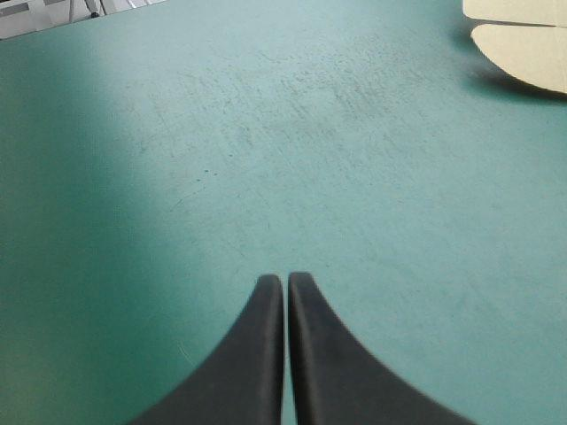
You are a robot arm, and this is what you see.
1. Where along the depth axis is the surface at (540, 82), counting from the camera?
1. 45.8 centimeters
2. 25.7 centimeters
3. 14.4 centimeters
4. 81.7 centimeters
1. 45.8 centimeters
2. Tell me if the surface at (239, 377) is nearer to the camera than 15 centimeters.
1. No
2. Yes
2. Yes
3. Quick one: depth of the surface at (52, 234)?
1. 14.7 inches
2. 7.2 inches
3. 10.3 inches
1. 14.7 inches
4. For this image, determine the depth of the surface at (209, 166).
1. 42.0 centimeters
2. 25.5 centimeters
1. 42.0 centimeters
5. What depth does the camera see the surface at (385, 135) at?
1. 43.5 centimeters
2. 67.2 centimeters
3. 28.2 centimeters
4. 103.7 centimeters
1. 43.5 centimeters
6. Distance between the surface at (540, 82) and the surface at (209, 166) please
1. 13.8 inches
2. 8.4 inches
1. 13.8 inches
